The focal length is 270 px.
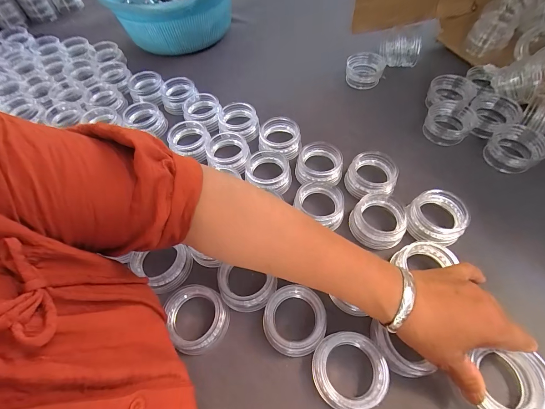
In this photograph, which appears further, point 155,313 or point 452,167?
point 452,167

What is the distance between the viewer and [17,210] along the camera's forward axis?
159mm

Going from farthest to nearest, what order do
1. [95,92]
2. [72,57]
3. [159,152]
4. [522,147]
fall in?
[72,57], [95,92], [522,147], [159,152]

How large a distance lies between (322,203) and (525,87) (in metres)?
0.40

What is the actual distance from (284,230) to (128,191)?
12.2cm

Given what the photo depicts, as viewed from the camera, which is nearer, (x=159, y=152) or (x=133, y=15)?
(x=159, y=152)

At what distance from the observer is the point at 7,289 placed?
15.6 cm

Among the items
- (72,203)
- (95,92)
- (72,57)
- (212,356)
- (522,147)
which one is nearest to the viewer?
(72,203)

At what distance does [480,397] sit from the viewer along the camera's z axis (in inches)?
8.96

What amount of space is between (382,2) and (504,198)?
441 mm

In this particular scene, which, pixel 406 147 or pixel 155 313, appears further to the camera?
pixel 406 147

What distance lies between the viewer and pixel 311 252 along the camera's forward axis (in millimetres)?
226

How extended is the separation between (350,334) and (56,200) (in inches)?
10.50

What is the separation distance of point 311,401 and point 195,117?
1.354 feet

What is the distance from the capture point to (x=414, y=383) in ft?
0.87

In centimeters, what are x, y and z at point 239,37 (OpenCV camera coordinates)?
(-8.6, -42.8, 69.7)

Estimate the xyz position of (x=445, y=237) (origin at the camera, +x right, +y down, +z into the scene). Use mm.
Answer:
(209, 39, 328)

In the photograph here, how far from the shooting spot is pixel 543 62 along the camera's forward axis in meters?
0.46

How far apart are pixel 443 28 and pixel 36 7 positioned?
39.07 inches

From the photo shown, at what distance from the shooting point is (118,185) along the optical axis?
0.20 meters

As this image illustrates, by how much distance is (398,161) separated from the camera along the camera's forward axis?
1.579ft

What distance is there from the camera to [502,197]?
445 millimetres

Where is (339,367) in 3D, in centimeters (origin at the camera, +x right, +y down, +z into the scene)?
(6.8, 16.5, 27.4)
